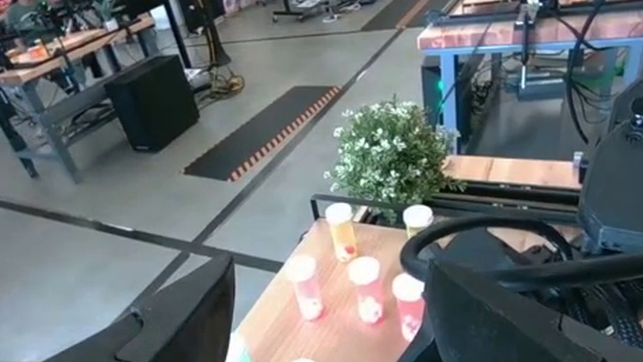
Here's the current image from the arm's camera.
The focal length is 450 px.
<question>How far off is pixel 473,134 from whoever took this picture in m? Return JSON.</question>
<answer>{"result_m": 2.31}</answer>
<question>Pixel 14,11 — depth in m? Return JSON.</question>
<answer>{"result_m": 3.19}</answer>
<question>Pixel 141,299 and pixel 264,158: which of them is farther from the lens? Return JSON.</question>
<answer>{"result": "pixel 264,158"}</answer>
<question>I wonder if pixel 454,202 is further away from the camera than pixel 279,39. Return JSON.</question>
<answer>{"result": false}</answer>
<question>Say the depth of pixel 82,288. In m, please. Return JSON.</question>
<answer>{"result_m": 2.10}</answer>
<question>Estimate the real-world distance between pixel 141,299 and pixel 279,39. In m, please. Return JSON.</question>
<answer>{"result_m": 4.08}</answer>
